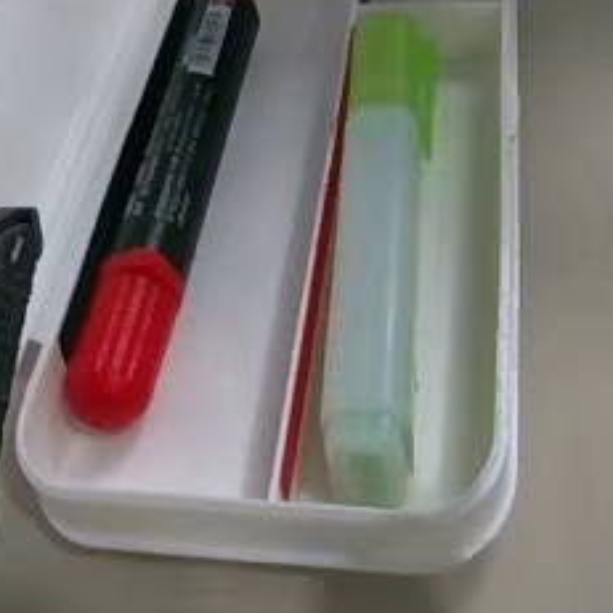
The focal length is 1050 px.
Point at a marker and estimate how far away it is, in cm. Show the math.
Pixel: (139, 285)
Edges: (131, 196), (202, 218)
Size in pixels = √((202 - 131)² + (218 - 196)²) = 74 px
True size ≈ 1.5 cm
Depth = focal length × true size / size in pixels = 1050 × 1.5 / 74 = 21.3 cm
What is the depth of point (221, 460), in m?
0.194
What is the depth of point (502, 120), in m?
0.221
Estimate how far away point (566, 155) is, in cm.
23.2
